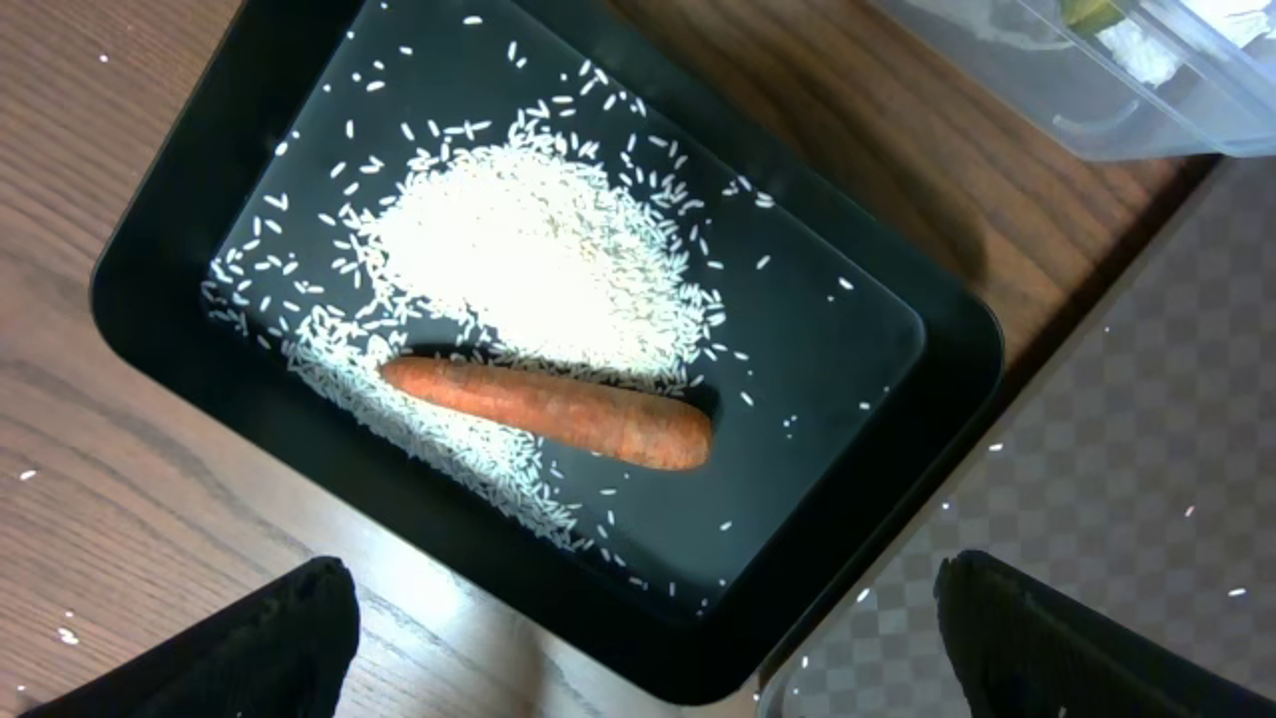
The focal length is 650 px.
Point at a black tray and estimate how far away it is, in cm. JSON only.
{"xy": [826, 487], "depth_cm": 26.6}
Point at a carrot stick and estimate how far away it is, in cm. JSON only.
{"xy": [644, 429], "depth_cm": 24.1}
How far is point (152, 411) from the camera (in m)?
0.26
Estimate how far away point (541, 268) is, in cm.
25.0
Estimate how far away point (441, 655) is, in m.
0.28
